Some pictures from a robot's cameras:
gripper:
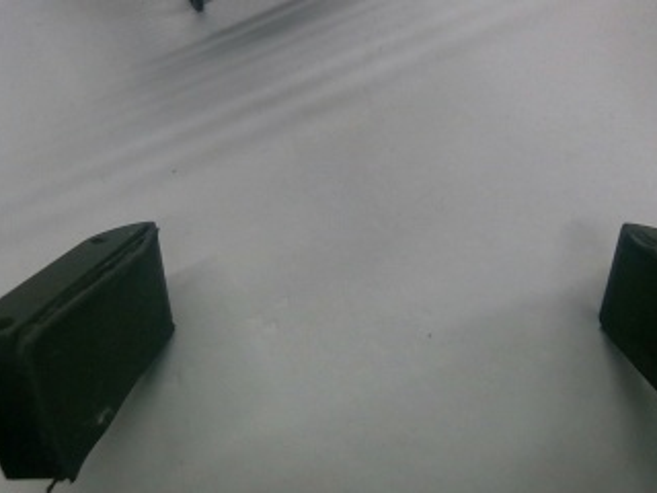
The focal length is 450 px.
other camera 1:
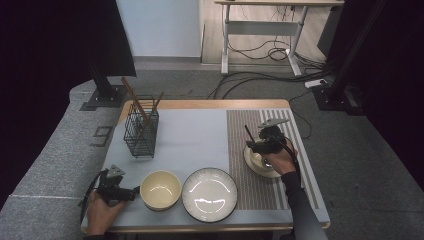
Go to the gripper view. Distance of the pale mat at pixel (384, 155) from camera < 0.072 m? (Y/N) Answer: N
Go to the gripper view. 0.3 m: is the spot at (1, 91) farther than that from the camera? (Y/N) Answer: N
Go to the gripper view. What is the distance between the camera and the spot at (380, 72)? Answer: ~0.121 m
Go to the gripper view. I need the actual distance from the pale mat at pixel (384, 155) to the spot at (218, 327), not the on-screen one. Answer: ~0.057 m
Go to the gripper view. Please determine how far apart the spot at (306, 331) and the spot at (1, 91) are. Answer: ~0.106 m
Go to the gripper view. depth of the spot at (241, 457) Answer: ~0.086 m
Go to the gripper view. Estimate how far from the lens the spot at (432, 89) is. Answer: ~0.118 m
